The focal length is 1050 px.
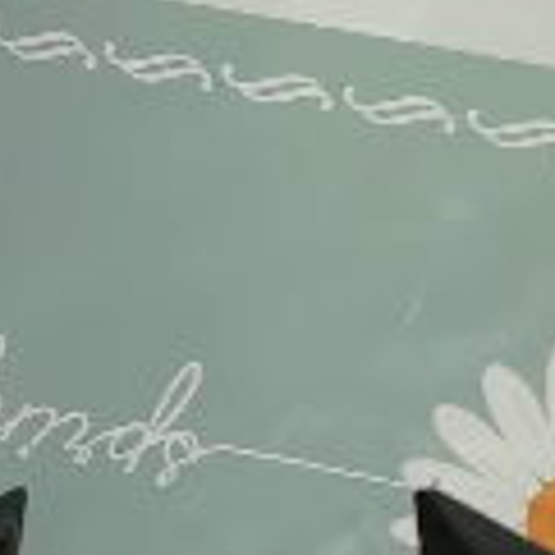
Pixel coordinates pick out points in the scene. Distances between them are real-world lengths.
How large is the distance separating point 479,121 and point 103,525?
18.6 centimetres

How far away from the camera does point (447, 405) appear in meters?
0.337

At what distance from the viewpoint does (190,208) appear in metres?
0.330

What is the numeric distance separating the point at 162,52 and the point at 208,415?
11.8cm

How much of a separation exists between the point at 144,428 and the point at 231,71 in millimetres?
122

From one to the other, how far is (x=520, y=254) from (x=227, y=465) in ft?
0.386

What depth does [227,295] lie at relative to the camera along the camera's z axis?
336 millimetres

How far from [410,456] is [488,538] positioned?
6.84 inches

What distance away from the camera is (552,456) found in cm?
33.7

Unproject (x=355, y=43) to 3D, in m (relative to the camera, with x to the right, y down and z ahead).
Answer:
(0.023, -0.068, 0.311)

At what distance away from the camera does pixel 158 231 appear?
33.3 cm

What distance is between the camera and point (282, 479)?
13.79 inches

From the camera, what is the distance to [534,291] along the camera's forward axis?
32.5 cm

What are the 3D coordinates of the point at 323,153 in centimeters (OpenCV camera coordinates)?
(1.4, -3.7, 32.1)

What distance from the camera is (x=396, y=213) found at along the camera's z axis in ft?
1.060

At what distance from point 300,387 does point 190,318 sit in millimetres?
42

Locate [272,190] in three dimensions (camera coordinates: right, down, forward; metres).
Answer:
(-0.002, -0.027, 0.326)

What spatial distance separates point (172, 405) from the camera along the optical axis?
1.142 feet
